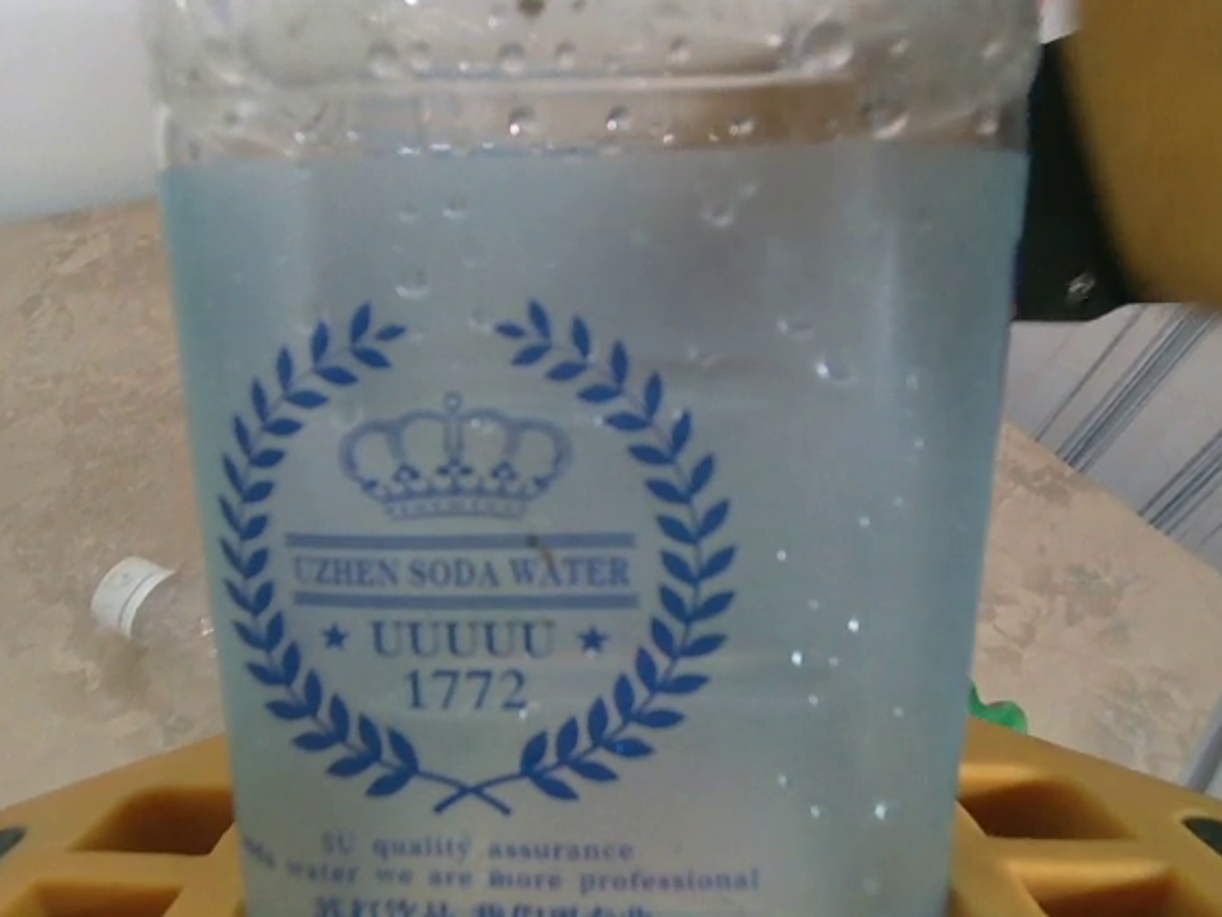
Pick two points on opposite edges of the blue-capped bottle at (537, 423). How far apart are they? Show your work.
Physical size: about 4.9 cm
Opposite edges: (191, 423), (995, 423)
Size in the image = 995 - 191 = 804 px
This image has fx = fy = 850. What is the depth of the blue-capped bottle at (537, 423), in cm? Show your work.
Depth = focal length * physical size / size in the image = 850 * 4.9 / 804 = 5.2 cm
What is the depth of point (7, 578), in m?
0.376
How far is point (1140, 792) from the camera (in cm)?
6.5
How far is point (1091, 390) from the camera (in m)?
0.668
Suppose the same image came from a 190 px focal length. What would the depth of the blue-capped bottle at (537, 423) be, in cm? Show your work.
Depth = focal length * physical size / size in the image = 190 * 4.9 / 804 = 1.2 cm
